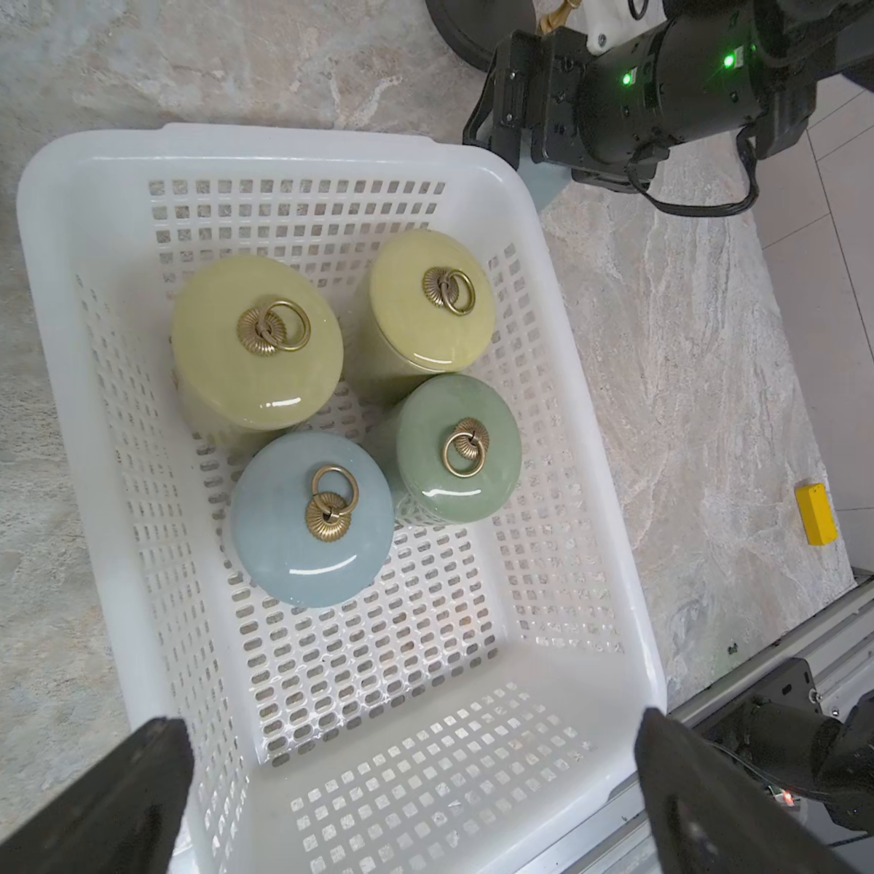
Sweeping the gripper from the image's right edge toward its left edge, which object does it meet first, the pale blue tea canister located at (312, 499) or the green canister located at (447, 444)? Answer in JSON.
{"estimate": "the green canister"}
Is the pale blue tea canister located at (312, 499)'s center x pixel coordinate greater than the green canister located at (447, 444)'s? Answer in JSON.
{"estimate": "no"}
